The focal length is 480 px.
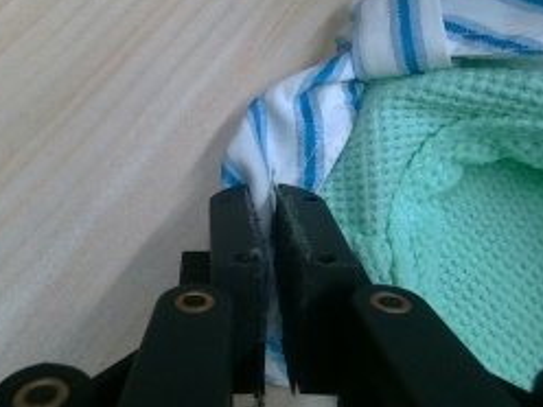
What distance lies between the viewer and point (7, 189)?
4.34 inches

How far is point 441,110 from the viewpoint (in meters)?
0.105

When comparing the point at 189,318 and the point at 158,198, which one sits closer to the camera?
the point at 189,318

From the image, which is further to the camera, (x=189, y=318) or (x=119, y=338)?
(x=119, y=338)

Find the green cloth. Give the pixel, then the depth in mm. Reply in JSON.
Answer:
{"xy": [526, 222], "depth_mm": 111}

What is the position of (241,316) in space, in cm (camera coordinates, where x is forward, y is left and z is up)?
(7.5, 0.5, -1.8)

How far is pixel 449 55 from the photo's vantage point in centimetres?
12.2

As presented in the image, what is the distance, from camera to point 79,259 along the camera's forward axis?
4.26 inches

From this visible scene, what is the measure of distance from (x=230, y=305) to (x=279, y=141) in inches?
1.79

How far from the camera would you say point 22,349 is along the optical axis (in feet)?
0.330

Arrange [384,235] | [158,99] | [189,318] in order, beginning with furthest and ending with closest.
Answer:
[158,99] > [384,235] > [189,318]

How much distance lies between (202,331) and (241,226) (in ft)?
0.083

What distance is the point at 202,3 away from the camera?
13.4 centimetres

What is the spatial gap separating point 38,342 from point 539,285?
0.394ft

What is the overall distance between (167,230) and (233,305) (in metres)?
0.049

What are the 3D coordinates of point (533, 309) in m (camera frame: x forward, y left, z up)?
(0.114, -0.059, -0.024)

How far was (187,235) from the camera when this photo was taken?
4.48 inches

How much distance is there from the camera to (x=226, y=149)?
11.8 centimetres
